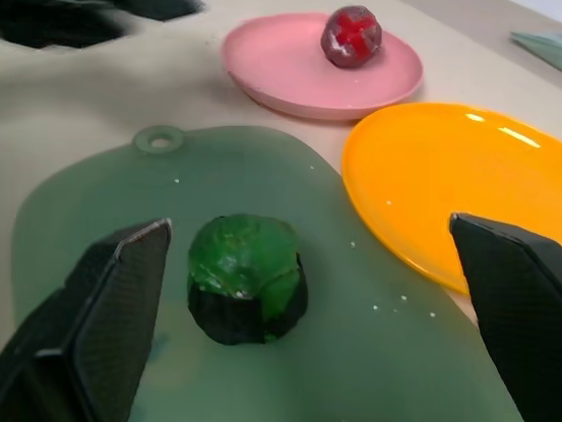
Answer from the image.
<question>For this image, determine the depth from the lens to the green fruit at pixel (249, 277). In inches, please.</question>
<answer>~7 inches.</answer>
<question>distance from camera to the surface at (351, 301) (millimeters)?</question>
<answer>~222 millimeters.</answer>
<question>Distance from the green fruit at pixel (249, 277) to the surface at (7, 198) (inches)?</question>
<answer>~7 inches.</answer>
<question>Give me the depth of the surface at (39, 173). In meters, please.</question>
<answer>~0.27 meters.</answer>
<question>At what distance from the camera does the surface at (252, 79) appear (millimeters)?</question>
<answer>~374 millimeters.</answer>
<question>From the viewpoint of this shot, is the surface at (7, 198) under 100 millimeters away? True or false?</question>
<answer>False.</answer>
